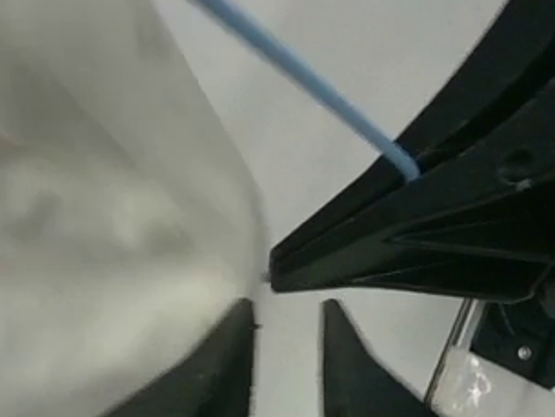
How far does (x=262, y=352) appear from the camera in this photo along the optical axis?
1.654 feet

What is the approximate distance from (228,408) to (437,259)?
0.131 meters

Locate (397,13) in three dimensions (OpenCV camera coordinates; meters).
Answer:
(0.102, -0.164, 0.600)

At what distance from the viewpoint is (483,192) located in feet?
0.578

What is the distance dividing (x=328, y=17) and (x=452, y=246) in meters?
0.429

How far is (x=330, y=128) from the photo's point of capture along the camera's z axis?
561 millimetres

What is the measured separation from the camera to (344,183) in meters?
0.549

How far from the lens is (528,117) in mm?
171

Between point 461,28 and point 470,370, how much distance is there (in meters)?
0.289

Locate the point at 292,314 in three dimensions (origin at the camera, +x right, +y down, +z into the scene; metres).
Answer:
(0.011, 0.077, 0.514)

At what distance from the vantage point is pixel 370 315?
0.521 m

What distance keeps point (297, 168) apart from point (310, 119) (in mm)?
43

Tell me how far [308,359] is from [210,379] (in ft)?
1.367

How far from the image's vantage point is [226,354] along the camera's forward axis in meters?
0.110

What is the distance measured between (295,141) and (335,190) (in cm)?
5.0

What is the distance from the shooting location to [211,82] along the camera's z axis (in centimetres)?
56.0

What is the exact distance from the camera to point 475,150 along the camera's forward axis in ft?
0.591

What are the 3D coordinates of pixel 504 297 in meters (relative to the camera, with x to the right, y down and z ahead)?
(0.071, 0.028, 0.218)
